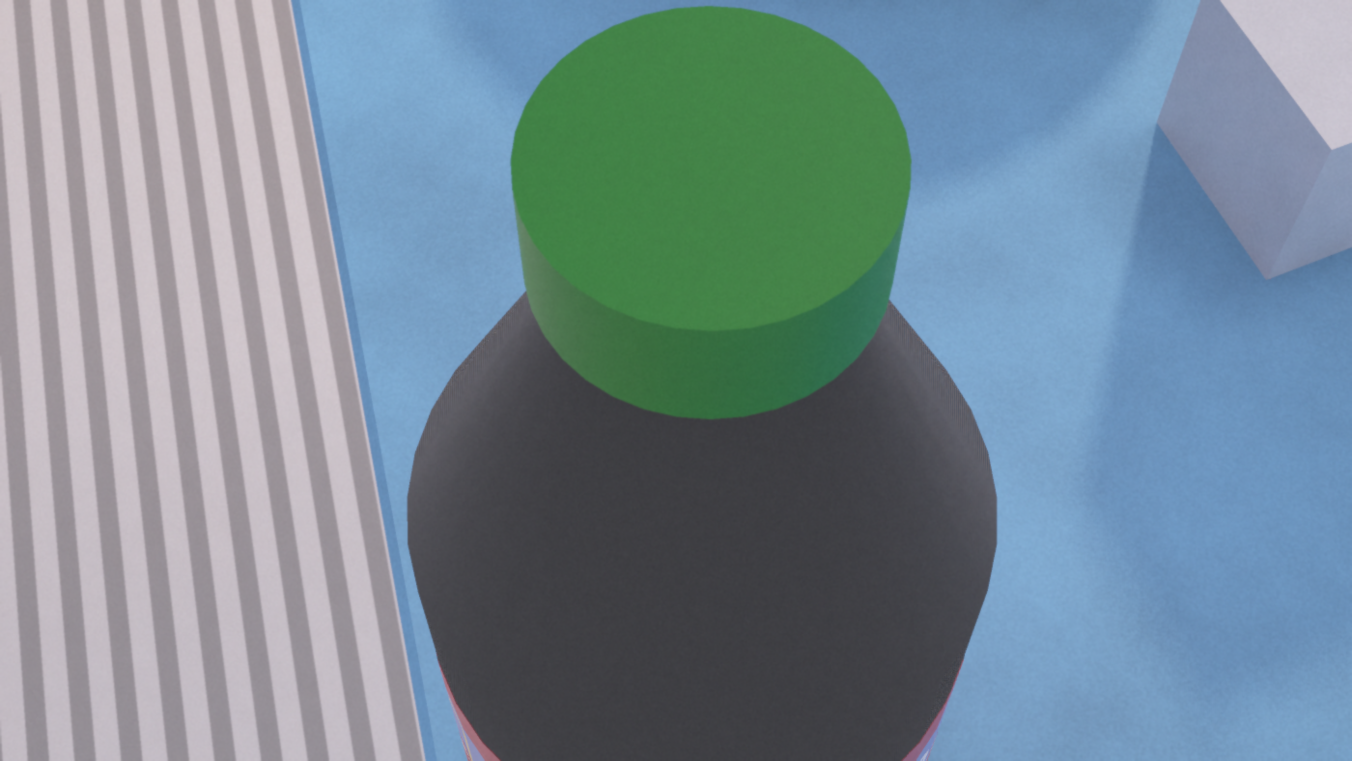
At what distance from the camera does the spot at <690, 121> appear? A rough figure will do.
~0.14m.
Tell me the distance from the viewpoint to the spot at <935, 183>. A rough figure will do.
~0.37m.
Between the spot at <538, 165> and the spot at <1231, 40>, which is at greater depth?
The spot at <1231, 40>.
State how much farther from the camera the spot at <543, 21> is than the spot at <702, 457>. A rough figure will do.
~0.24m.
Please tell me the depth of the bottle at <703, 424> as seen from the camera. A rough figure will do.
~0.15m.
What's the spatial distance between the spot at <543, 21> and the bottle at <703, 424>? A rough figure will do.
~0.26m.
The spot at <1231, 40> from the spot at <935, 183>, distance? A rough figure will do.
~0.06m.
